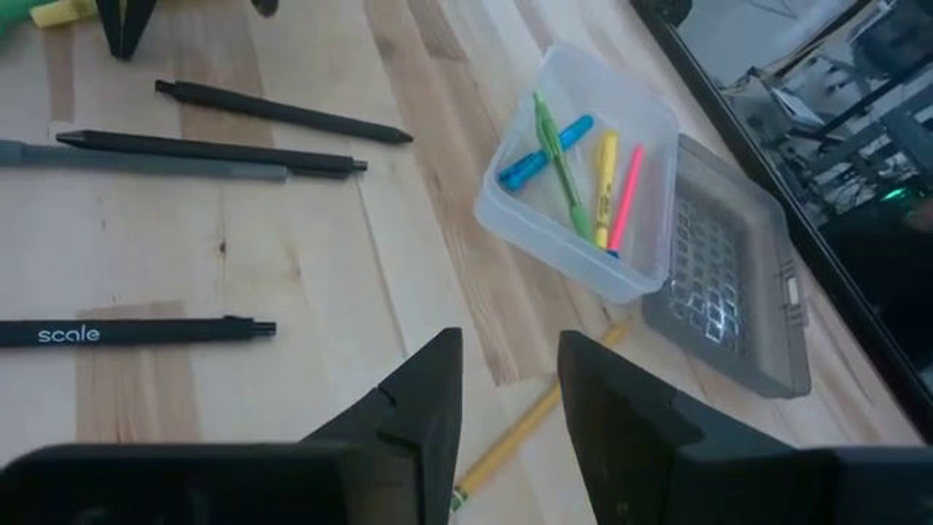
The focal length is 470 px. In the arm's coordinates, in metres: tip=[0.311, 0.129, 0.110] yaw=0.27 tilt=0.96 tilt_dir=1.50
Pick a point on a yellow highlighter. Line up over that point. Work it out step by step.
Yellow highlighter: pixel (607, 153)
Spot straight below the gripper: (366, 440)
Error right in the picture ≈ 0.174 m
Error up in the picture ≈ 0.238 m
Picture right, in the arm's axes = (cos(yaw), sin(yaw)) = (cos(0.27), sin(0.27)) = (0.964, 0.267)
Picture up, in the arm's axes = (-sin(yaw), cos(yaw)) = (-0.267, 0.964)
Move = error right × picture right + error up × picture up = 0.174 × (0.964, 0.267) + 0.238 × (-0.267, 0.964) = (0.104, 0.276) m
Goal = tip + move = (0.311, 0.129) + (0.104, 0.276) = (0.415, 0.405) m
Length of the move = √(0.104² + 0.276²) = 0.295 m
Lined up before moving (within 0.02 m)? 0.295 ≥ 0.02, so no
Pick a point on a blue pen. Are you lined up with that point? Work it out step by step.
Blue pen: pixel (529, 166)
Spot straight below the gripper: (366, 440)
Error right in the picture ≈ 0.093 m
Error up in the picture ≈ 0.189 m
Picture right, in the arm's axes = (cos(yaw), sin(yaw)) = (cos(0.27), sin(0.27)) = (0.964, 0.267)
Picture up, in the arm's axes = (-sin(yaw), cos(yaw)) = (-0.267, 0.964)
Move = error right × picture right + error up × picture up = 0.093 × (0.964, 0.267) + 0.189 × (-0.267, 0.964) = (0.039, 0.207) m
Goal = tip + move = (0.311, 0.129) + (0.039, 0.207) = (0.350, 0.336) m
Length of the move = √(0.039² + 0.207²) = 0.211 m
Lined up (within 0.02 m)? 0.211 ≥ 0.02, so no
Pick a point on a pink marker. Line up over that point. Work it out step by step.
Pink marker: pixel (627, 199)
Spot straight below the gripper: (366, 440)
Error right in the picture ≈ 0.187 m
Error up in the picture ≈ 0.195 m
Picture right, in the arm's axes = (cos(yaw), sin(yaw)) = (cos(0.27), sin(0.27)) = (0.964, 0.267)
Picture up, in the arm's axes = (-sin(yaw), cos(yaw)) = (-0.267, 0.964)
Move = error right × picture right + error up × picture up = 0.187 × (0.964, 0.267) + 0.195 × (-0.267, 0.964) = (0.128, 0.238) m
Goal = tip + move = (0.311, 0.129) + (0.128, 0.238) = (0.439, 0.367) m
Length of the move = √(0.128² + 0.238²) = 0.270 m
Lined up before moving (within 0.02 m)? 0.270 ≥ 0.02, so no
